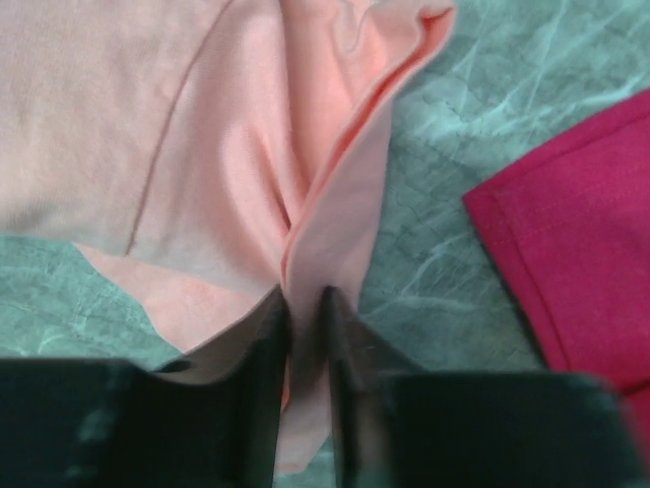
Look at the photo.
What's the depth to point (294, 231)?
13.7 centimetres
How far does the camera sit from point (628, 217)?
13.4 centimetres
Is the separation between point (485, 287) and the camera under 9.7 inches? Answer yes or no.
yes
